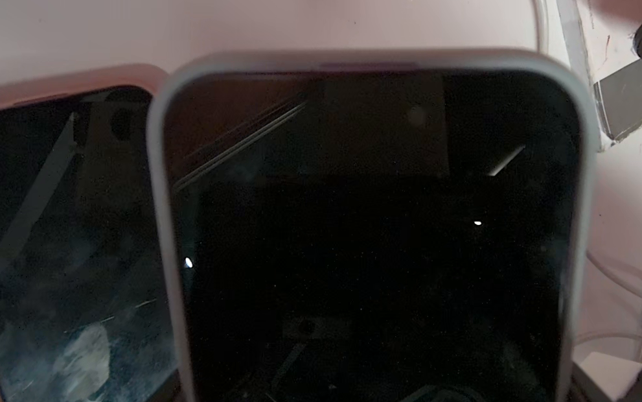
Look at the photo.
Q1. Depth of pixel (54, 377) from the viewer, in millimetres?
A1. 172

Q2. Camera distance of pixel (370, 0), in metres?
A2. 0.204

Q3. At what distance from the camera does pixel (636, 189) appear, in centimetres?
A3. 29.7

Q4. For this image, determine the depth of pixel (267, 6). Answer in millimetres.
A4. 188

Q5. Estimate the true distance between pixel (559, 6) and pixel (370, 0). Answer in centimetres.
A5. 13.4

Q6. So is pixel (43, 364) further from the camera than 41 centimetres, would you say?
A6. No.

